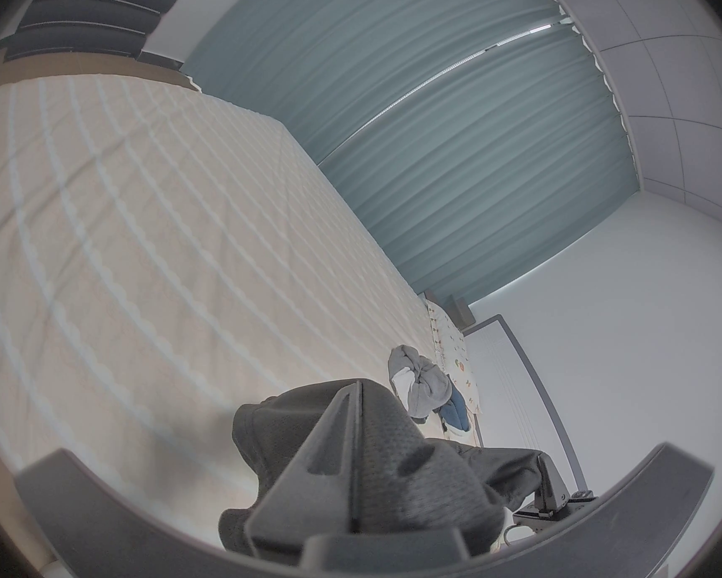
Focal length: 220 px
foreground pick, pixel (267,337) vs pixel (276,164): Pixel (267,337).
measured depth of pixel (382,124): 48.0 inches.
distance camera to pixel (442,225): 60.7 inches.
